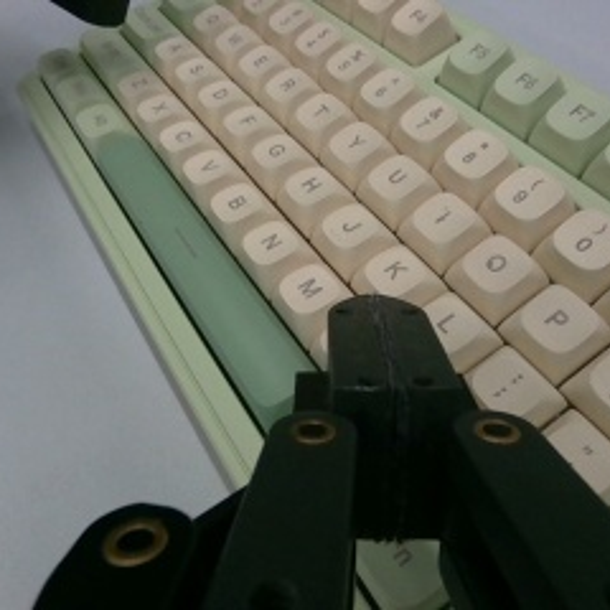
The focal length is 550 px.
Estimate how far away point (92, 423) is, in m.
0.156
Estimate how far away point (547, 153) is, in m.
0.146
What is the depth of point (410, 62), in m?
0.177
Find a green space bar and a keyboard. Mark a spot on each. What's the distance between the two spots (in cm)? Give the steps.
Green space bar: at (255, 349), depth ≈ 13.0 cm
Keyboard: at (324, 151), depth ≈ 16.3 cm
Gap in the image plane ≈ 5.8 cm
Depth gap = 16.3 − 13.0 = 3.3 cm
Distance = √(gap in the image plane² + depth gap²) = √(5.8² + 3.3²) = 6.7 cm
